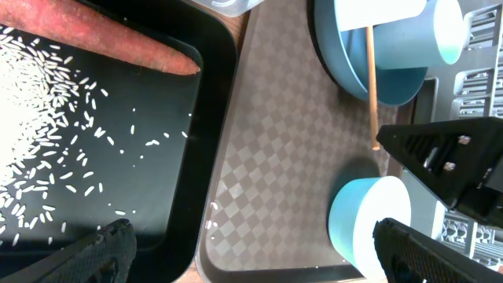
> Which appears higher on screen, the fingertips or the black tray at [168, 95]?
the black tray at [168, 95]
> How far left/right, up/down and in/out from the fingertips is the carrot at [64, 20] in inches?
left 4.1; up 2.8; forward 3.4
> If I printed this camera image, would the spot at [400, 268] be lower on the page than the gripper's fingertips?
yes
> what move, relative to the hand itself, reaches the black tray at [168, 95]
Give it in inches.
left 2.5; up 0.7; forward 4.7
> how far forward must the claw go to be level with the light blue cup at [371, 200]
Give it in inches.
5.8
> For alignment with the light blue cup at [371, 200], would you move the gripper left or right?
right
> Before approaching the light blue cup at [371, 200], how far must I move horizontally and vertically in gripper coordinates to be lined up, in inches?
right 5.0; down 4.1
